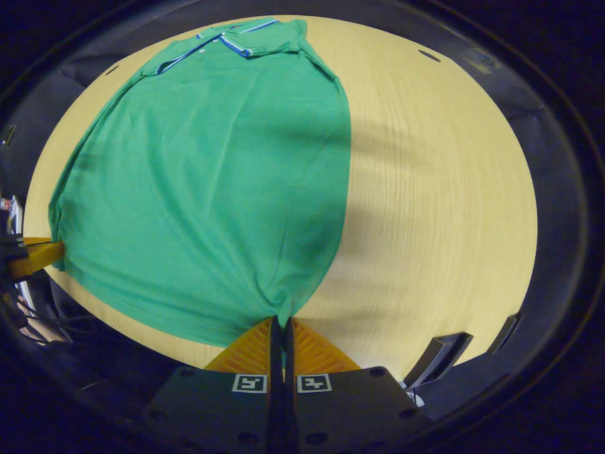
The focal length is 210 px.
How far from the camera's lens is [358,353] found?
13.3 centimetres

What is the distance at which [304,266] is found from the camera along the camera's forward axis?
137 millimetres

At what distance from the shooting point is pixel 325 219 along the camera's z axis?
5.56 inches

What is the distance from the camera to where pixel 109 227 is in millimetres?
136

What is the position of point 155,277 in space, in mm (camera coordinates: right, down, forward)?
(-124, 49, 135)

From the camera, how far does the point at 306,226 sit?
0.459 ft

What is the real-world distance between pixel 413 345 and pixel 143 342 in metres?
0.281

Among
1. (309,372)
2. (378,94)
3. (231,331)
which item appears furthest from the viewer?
(378,94)

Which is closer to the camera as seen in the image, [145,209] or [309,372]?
[309,372]

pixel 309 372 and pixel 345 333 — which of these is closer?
pixel 309 372

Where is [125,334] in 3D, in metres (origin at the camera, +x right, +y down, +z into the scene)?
(-0.208, 0.148, 0.138)

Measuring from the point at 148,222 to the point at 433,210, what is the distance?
24.3cm

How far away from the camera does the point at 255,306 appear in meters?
0.134

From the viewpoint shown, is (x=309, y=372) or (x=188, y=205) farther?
(x=188, y=205)

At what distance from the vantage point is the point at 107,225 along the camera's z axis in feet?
0.447

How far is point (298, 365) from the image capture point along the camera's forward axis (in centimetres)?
7.6

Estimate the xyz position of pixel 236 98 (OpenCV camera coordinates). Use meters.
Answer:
(-0.056, -0.135, 0.144)

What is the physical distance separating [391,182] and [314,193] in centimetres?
6.4

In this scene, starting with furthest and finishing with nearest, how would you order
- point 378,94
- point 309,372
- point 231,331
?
point 378,94 > point 231,331 > point 309,372

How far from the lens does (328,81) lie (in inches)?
5.84

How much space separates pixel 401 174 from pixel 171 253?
0.202 metres

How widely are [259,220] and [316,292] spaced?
0.231ft

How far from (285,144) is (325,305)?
0.139m
